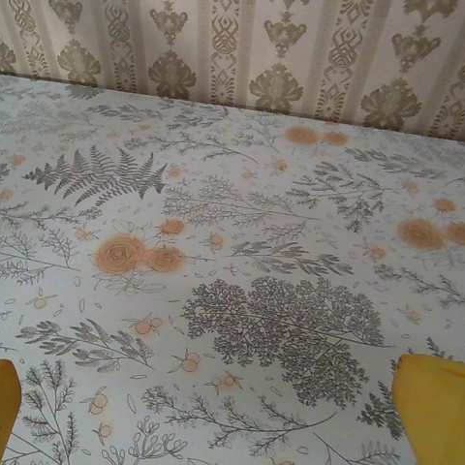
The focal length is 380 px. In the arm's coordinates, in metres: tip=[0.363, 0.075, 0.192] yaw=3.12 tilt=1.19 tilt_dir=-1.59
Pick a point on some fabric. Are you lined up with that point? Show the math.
Fabric: pixel (204, 281)
Going straight down, the gripper lands: below the image
Error right in the image ~ 0.001 m
Error up in the image ~ 0.153 m
Image right, in the arm's axes = (cos(yaw), sin(yaw)) = (cos(3.12), sin(3.12)) = (-1.000, 0.022)
Image up, in the arm's axes = (-sin(yaw), cos(yaw)) = (-0.022, -1.000)
Move = error right * image right + error up * image up = 0.001 * (-1.000, 0.022) + 0.153 * (-0.022, -1.000) = (-0.004, -0.153) m
Goal = tip + move = (0.363, 0.075) + (-0.004, -0.153) = (0.359, -0.078) m
Distance to move = sqrt((-0.004)**2 + (-0.153)**2) = 0.153 m
Lined up (within 0.02 m)? 0.153 >= 0.02, so no
